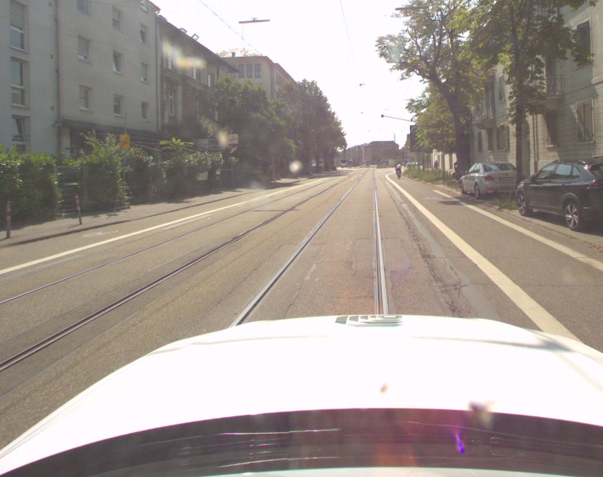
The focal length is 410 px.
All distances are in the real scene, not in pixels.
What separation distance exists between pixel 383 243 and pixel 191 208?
12.2m

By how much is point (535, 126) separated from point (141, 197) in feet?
70.7

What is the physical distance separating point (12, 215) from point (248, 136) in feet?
81.1

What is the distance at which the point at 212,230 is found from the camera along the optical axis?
416 inches

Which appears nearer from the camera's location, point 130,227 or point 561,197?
point 561,197

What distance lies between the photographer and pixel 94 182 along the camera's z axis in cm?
1725

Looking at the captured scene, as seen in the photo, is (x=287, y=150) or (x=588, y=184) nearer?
(x=588, y=184)

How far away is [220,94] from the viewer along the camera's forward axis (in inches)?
1540

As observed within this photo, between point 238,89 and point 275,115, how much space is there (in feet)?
14.1

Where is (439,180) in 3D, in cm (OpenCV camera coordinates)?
(983, -393, 2776)

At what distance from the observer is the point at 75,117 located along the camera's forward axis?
2453cm

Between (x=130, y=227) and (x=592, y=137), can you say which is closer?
(x=130, y=227)

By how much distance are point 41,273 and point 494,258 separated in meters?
7.01

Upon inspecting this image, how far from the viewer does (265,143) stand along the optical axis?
36588 mm

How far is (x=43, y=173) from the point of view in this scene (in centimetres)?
1505

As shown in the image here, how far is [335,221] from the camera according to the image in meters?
11.1

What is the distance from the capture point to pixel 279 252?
760cm

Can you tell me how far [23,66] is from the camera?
21.0m

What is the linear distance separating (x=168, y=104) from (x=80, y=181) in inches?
783

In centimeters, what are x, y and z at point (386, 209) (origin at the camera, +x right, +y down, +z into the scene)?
(282, -92, 1329)

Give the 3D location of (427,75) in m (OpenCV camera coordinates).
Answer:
(6.37, -8.06, 19.12)

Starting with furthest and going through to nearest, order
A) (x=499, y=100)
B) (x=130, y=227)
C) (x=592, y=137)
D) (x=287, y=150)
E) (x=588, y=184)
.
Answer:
(x=287, y=150), (x=499, y=100), (x=592, y=137), (x=130, y=227), (x=588, y=184)

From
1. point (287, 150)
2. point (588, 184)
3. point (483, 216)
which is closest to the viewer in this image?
point (588, 184)
